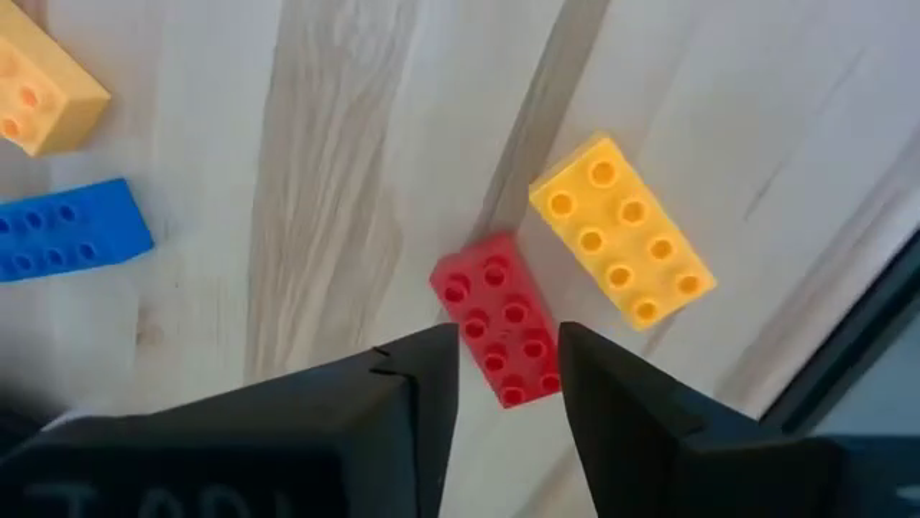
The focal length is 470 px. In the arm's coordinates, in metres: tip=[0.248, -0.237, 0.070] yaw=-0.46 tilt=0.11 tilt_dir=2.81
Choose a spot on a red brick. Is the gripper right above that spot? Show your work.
Red brick: at (496, 324)
Where the gripper would land: (513, 251)
Offset right in the image ≈ -0.005 m
Offset up in the image ≈ -0.027 m
Image right, in the arm's axes = (cos(yaw), sin(yaw)) = (cos(-0.46), sin(-0.46)) = (0.896, -0.444)
Image up, in the arm's axes = (-sin(yaw), cos(yaw)) = (0.444, 0.896)
Move = offset right × image right + offset up × image up = -0.005 × (0.896, -0.444) + (-0.027) × (0.444, 0.896) = (-0.016, -0.022) m
Goal = tip + move = (0.248, -0.237) + (-0.016, -0.022) = (0.232, -0.259) m
Length of the move = √((-0.016)² + (-0.022)²) = 0.027 m
Lined up (within 0.02 m)? 0.027 ≥ 0.02, so no
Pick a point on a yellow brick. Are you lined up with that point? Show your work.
Yellow brick: at (621, 230)
Where the gripper would land: (513, 251)
Offset right in the image ≈ 0.038 m
Offset up in the image ≈ 0.009 m
Image right, in the arm's axes = (cos(yaw), sin(yaw)) = (cos(-0.46), sin(-0.46)) = (0.896, -0.444)
Image up, in the arm's axes = (-sin(yaw), cos(yaw)) = (0.444, 0.896)
Move = offset right × image right + offset up × image up = 0.038 × (0.896, -0.444) + 0.009 × (0.444, 0.896) = (0.038, -0.009) m
Goal = tip + move = (0.248, -0.237) + (0.038, -0.009) = (0.286, -0.246) m
Length of the move = √(0.038² + (-0.009)²) = 0.039 m
Lined up (within 0.02 m)? 0.039 ≥ 0.02, so no
